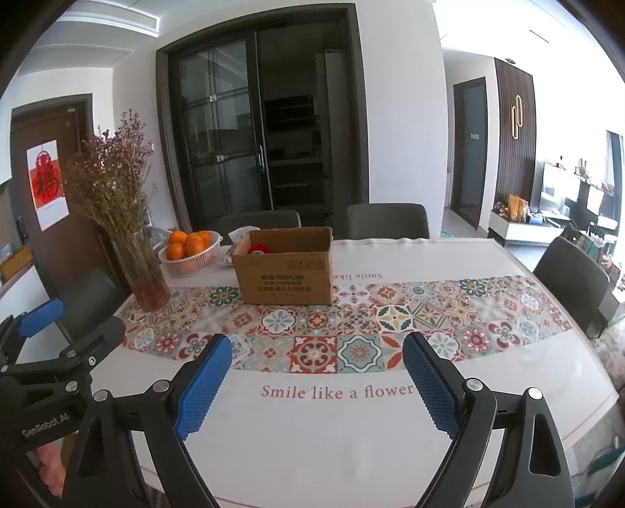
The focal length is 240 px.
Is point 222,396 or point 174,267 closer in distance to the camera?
point 222,396

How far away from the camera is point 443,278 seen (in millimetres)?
654

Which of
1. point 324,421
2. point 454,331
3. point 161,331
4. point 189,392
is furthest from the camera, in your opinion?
point 161,331

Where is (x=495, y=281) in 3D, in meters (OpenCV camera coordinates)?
(0.571, 0.039, 0.610)

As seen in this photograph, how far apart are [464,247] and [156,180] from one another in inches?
86.13

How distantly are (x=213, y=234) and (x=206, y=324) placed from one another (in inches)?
18.49

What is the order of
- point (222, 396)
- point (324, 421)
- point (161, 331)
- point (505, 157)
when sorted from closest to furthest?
1. point (324, 421)
2. point (222, 396)
3. point (161, 331)
4. point (505, 157)

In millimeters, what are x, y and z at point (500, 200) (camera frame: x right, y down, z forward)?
(2237, -830, 2202)

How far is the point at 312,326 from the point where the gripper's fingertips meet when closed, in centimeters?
42.5

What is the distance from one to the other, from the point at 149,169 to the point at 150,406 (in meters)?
2.171

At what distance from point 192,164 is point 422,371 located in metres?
2.105

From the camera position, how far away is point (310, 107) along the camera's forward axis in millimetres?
1746

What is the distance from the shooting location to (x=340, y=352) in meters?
0.469

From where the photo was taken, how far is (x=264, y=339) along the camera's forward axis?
515 millimetres

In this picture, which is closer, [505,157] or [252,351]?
[252,351]

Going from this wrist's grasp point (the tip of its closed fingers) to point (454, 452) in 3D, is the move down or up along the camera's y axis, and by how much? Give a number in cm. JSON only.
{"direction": "down", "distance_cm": 1.7}

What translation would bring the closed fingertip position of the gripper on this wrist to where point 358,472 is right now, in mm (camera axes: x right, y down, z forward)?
(62, 264, 128)

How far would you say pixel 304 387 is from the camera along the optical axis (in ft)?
1.323

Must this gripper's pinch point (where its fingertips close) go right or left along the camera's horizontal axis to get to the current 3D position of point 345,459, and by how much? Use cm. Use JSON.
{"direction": "right", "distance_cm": 4.3}

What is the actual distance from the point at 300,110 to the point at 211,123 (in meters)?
0.773

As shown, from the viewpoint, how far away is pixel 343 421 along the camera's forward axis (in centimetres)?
33.9

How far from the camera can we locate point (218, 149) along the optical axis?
1603 mm

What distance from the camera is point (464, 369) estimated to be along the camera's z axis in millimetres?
387

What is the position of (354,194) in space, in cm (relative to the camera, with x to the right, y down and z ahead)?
(30.9, -60.3, 185.5)

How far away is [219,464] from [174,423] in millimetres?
349

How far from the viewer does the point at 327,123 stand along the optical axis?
5.271 ft

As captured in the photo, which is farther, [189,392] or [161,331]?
[161,331]
